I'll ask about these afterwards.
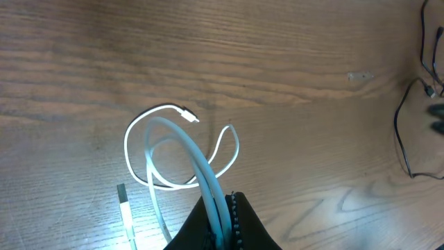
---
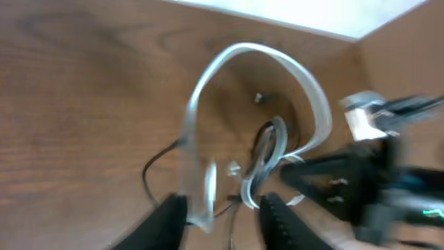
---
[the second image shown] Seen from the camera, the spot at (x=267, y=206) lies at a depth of 8.8 centimeters.
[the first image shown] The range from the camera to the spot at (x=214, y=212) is 7.6 centimeters.
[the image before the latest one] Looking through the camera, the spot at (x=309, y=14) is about 37.5 centimeters away.
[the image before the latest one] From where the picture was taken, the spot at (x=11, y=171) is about 21.5 centimeters away.
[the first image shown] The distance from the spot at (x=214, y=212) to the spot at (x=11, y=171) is 24.5 centimeters.
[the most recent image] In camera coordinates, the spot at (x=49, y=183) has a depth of 29.9 centimeters.
